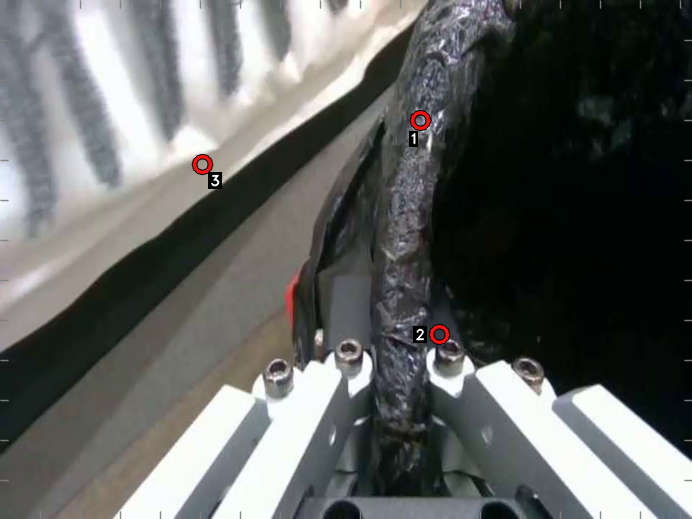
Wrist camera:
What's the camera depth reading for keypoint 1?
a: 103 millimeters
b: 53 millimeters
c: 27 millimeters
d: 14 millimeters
a
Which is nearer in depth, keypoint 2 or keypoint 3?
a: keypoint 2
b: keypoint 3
a
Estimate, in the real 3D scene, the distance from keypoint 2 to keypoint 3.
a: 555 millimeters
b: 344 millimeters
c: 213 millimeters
c
